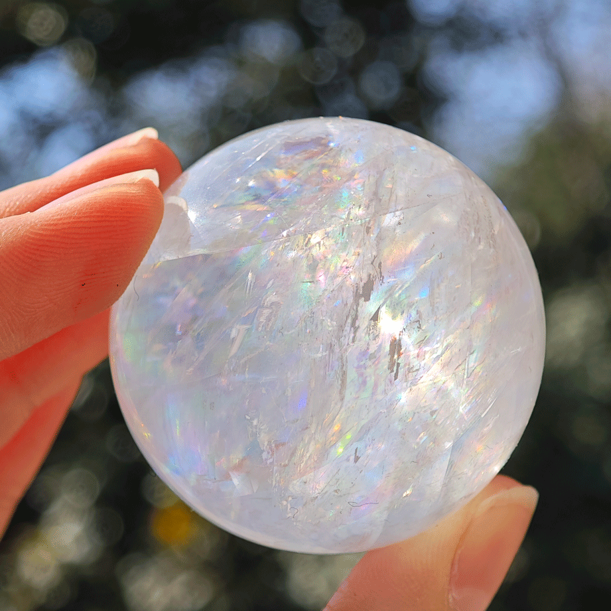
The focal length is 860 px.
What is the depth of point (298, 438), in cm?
10.0
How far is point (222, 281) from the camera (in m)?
0.10
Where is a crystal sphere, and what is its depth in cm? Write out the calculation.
Position in the image: (329, 337)
Endpoints: (223, 526), (435, 148)
Size in pixels = √((435 − 223)² + (526 − 148)²) = 433 px
Real size ≈ 5.2 cm
Depth = focal length × real size / size in pixels = 860 × 5.2 / 433 = 10.3 cm
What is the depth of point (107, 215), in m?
0.10
